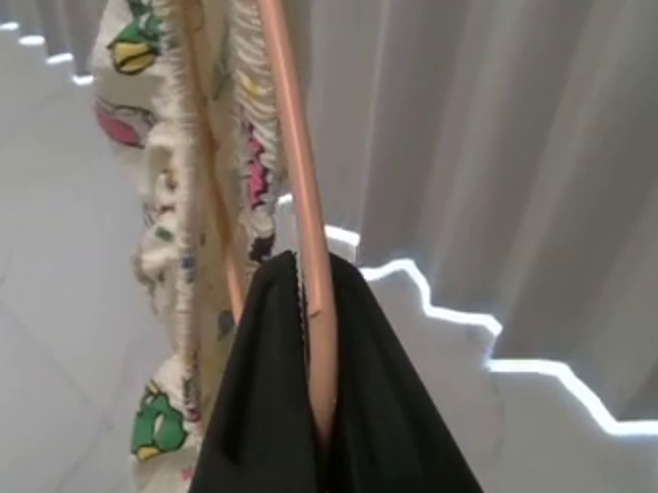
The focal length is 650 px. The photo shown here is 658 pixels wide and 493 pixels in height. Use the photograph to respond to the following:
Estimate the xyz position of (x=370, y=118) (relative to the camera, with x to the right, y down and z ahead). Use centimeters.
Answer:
(7.8, -25.7, 133.7)

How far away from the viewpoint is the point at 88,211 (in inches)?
63.88

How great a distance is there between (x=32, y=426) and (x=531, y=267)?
0.998 metres

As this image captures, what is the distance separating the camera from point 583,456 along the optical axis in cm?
123.4

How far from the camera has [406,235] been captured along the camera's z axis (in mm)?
1506

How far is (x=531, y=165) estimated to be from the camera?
1.172 m

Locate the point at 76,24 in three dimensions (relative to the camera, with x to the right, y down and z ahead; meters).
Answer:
(-0.803, -0.705, 1.998)

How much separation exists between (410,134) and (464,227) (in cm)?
21.2

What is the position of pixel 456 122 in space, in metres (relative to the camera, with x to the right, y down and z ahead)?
(0.232, -0.232, 1.265)

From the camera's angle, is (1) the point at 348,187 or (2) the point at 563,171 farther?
(1) the point at 348,187

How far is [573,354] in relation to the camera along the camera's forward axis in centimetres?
133.4

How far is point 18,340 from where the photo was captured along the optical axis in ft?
4.331

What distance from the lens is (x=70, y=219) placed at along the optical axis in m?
1.601

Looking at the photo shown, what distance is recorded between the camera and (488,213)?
4.136 ft

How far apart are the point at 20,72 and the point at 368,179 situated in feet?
4.512

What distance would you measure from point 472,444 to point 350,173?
649 mm

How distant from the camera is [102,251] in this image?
152.7cm

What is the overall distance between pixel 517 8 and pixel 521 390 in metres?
0.715

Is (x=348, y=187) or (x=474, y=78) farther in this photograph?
(x=348, y=187)

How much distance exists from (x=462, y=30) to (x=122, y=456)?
3.209 ft
